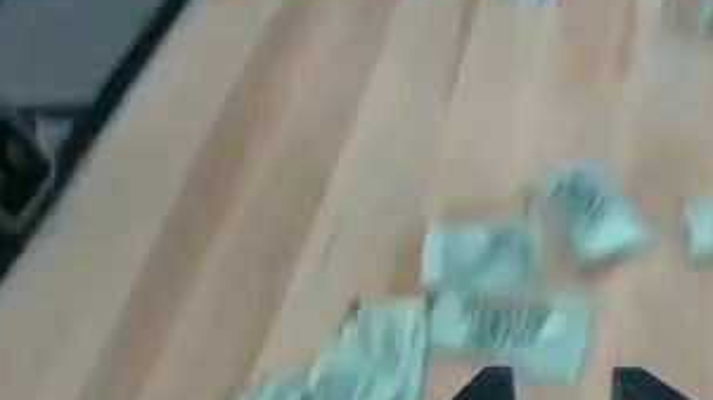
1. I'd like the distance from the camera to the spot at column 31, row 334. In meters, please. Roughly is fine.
~0.35 meters
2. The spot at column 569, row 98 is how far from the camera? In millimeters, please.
~358 millimeters
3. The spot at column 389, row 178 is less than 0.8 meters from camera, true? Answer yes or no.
yes
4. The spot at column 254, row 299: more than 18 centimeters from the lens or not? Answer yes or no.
yes
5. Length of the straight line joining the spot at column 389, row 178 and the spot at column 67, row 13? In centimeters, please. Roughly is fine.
~234 centimeters
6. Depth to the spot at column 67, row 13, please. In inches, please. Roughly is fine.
~98 inches
